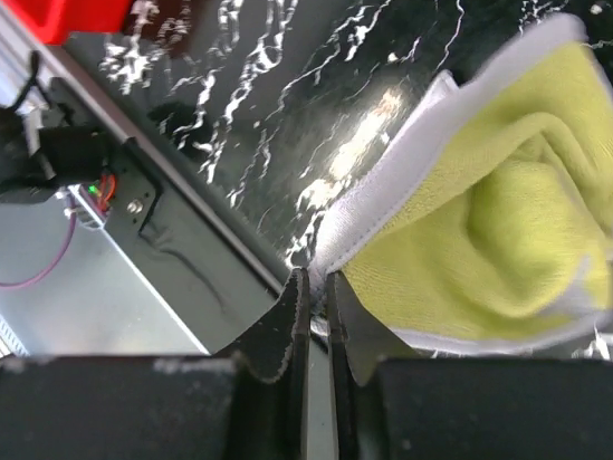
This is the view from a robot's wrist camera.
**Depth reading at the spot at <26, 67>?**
21.2 in.

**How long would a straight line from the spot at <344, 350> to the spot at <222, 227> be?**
14.4 in.

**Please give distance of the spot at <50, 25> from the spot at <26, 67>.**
8.1 in.

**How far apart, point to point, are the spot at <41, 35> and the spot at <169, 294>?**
11.0 in.

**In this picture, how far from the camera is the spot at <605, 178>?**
9.6 in.

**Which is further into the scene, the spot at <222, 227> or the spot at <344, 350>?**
The spot at <222, 227>.

